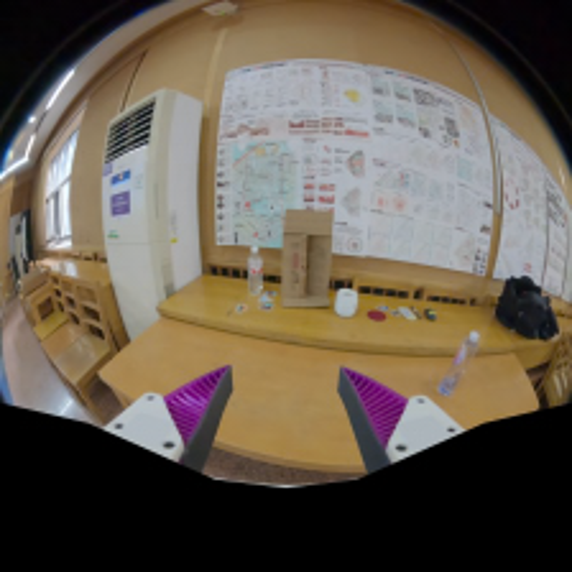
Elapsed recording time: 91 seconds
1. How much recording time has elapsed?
91 seconds
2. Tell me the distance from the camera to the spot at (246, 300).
102.4 cm
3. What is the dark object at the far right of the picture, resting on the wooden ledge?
A black bag
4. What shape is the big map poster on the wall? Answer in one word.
Rectangular
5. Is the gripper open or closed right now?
It is open
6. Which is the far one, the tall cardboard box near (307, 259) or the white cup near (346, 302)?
the tall cardboard box
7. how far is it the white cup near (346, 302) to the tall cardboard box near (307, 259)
28.2 cm
